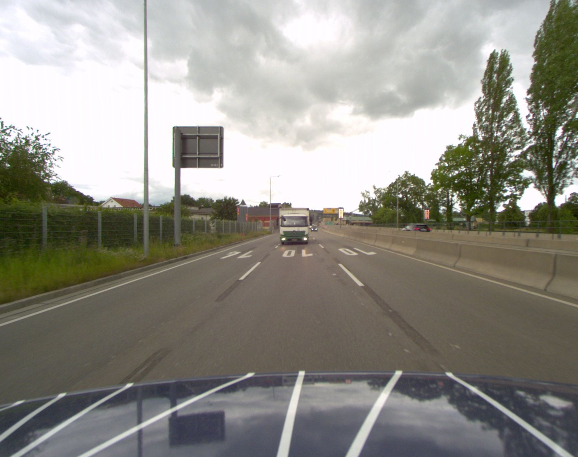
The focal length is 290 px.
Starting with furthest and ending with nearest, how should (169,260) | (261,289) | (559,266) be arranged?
(169,260) > (261,289) > (559,266)

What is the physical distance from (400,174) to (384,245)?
4775 centimetres

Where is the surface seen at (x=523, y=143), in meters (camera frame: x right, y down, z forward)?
(23.85, -8.60, 27.81)

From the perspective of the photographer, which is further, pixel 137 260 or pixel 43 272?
pixel 137 260

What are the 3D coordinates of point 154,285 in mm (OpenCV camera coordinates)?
(-3918, 1679, 8639)

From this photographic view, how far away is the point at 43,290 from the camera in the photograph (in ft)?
22.9

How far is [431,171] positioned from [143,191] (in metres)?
35.6

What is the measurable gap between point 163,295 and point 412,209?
58353mm

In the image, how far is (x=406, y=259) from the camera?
12.3m

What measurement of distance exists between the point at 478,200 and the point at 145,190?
37.0m

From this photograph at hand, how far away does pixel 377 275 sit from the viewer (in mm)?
8820

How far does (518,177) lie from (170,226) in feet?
121

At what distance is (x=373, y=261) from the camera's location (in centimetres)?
1196

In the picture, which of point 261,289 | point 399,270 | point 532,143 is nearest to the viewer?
point 261,289

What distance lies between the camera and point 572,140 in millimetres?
20814

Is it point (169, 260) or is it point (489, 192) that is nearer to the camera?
point (169, 260)

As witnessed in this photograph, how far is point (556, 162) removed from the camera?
23.4 metres

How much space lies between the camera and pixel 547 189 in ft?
74.7

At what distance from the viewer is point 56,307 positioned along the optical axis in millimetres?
6572

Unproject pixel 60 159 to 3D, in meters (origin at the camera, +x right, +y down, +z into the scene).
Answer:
(-24.59, -7.45, 32.38)

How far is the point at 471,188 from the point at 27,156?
4877 cm

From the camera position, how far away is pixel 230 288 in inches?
313

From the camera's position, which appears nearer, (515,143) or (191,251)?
(191,251)
